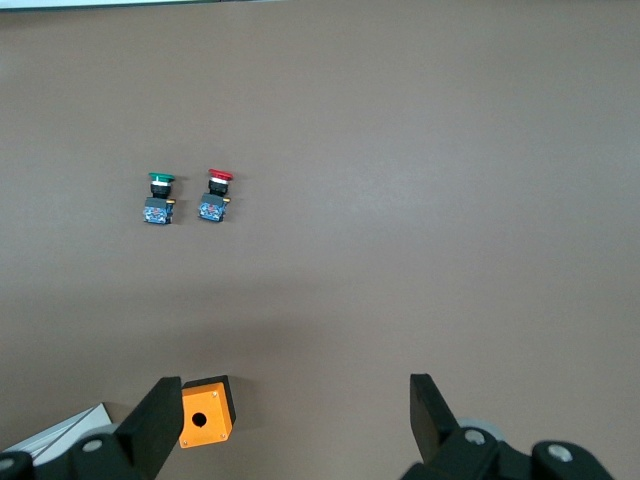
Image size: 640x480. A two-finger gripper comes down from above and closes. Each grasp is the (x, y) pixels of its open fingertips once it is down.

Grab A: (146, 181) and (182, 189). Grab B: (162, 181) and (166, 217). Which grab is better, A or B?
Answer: A

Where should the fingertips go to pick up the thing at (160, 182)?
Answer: [[143, 198], [184, 200]]

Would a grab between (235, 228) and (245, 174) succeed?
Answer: No

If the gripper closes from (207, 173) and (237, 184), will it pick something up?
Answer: Yes

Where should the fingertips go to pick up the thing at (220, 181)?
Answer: [[201, 191], [237, 202]]

